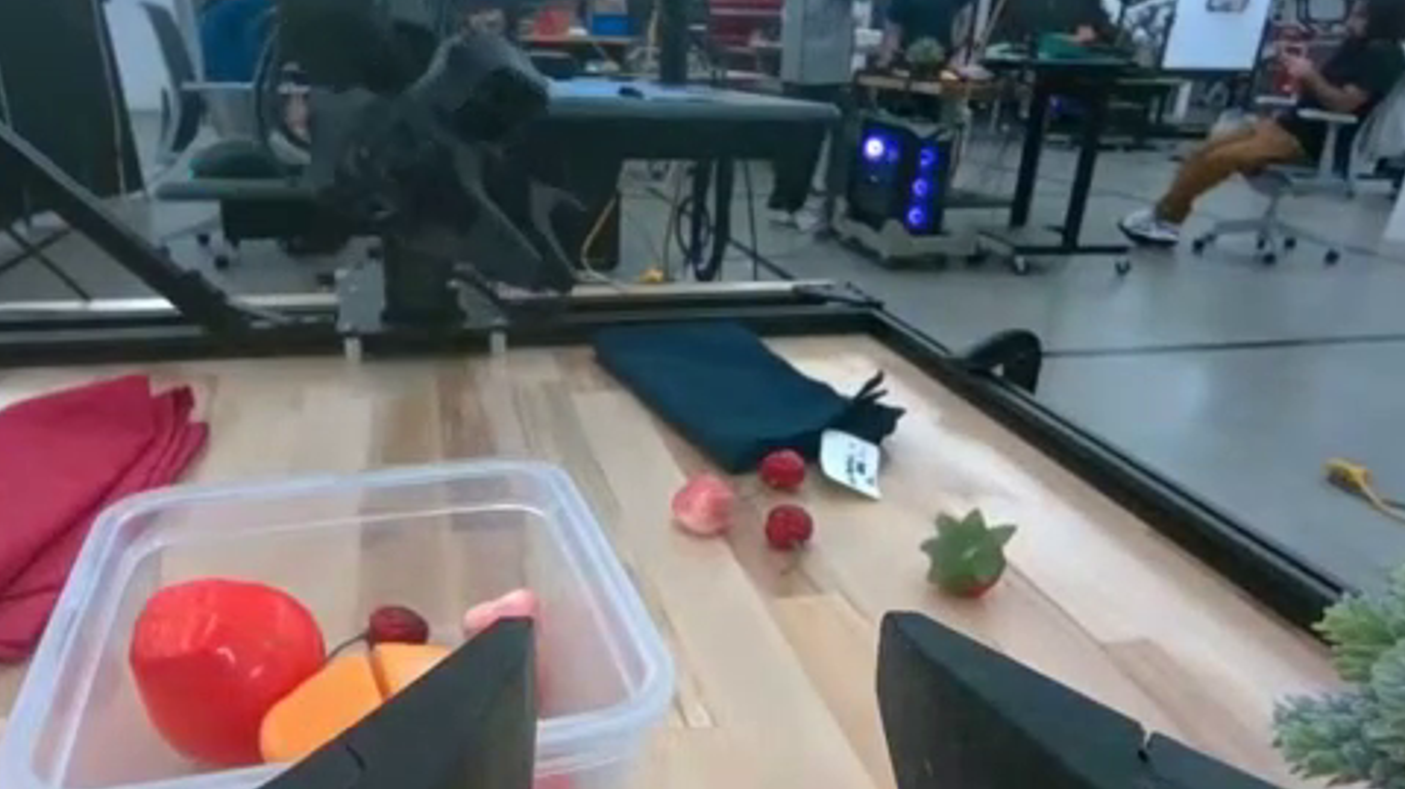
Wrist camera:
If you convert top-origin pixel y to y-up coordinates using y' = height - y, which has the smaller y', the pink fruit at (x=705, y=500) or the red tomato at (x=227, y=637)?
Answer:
The red tomato
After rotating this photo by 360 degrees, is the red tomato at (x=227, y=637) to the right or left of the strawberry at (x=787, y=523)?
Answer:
Left
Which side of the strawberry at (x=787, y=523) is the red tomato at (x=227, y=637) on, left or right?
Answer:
Left
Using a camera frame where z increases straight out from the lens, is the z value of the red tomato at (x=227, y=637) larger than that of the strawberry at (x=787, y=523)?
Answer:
No
